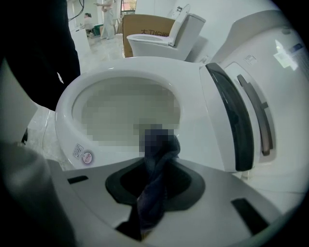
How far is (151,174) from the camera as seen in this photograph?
86 mm

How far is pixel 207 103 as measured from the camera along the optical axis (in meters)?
0.157

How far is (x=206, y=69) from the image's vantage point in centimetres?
16.7

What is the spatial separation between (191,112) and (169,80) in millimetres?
112

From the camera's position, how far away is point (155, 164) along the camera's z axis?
0.294 feet

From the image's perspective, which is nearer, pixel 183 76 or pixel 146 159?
pixel 146 159

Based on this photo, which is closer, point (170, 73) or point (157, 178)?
point (157, 178)

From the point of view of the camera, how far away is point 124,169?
65mm

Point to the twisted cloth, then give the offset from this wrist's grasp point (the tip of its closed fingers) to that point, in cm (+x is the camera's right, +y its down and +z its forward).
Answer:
[157,178], offset (0.9, 2.4, -2.2)

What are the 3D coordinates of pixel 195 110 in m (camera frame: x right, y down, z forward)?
(0.097, -0.028, 0.164)

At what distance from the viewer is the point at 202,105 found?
16.2 cm

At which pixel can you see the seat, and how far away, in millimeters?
[192, 126], 158 millimeters

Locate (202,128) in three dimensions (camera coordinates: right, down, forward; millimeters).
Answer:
(111, 15, 155)

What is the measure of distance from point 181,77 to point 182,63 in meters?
0.077

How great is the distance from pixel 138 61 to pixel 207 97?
231mm

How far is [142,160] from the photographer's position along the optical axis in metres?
0.089

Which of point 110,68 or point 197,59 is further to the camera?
point 197,59

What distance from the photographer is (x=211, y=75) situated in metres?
0.150

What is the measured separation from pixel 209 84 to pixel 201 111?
0.078 metres

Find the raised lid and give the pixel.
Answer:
(251, 96)
